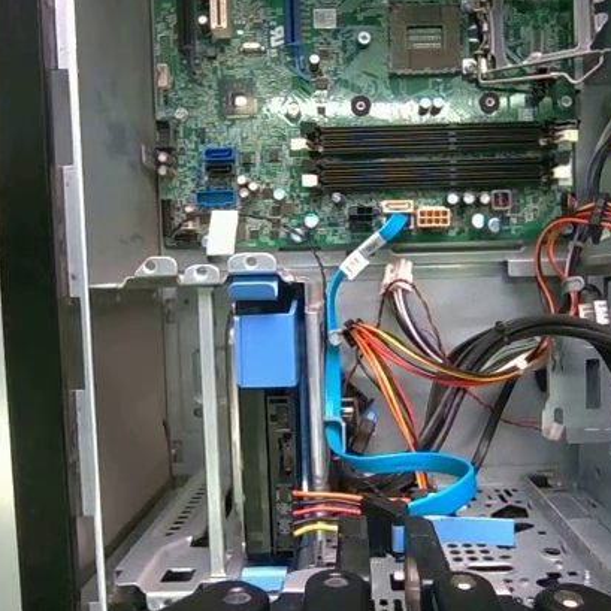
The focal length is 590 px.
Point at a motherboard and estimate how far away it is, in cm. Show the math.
Pixel: (326, 105)
Endpoints: (156, 98), (575, 98)
Size in the image = 575 − 156 = 419 px
Actual size ≈ 24.8 cm
Depth = focal length × actual size ÷ size in the image = 590 × 24.8 ÷ 419 = 34.9 cm
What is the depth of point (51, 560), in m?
0.202
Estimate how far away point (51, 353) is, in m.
0.199
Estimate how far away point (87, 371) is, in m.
0.205
